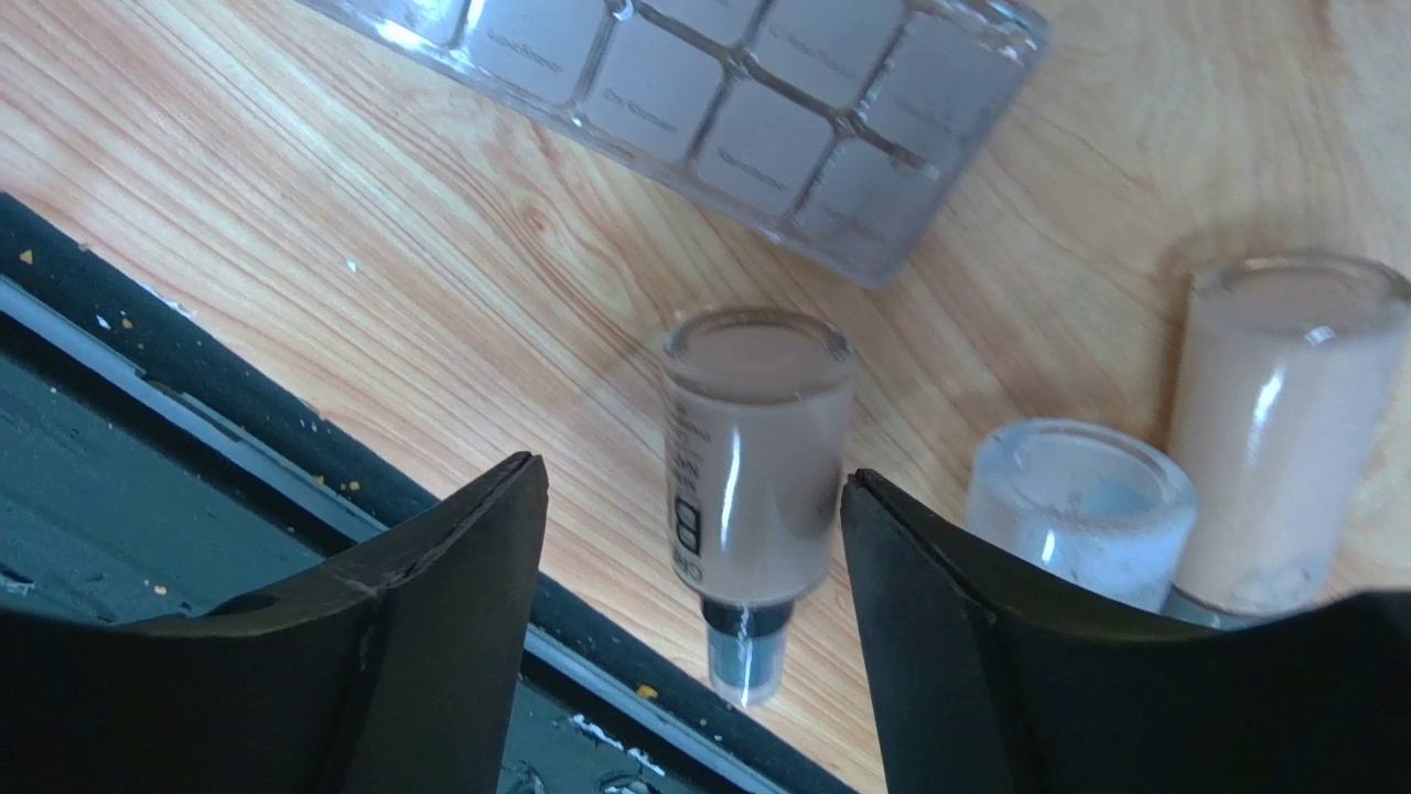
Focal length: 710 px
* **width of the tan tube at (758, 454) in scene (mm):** 34
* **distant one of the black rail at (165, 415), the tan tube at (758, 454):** black rail
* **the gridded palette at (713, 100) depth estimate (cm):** 12
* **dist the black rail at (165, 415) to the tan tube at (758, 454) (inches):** 6
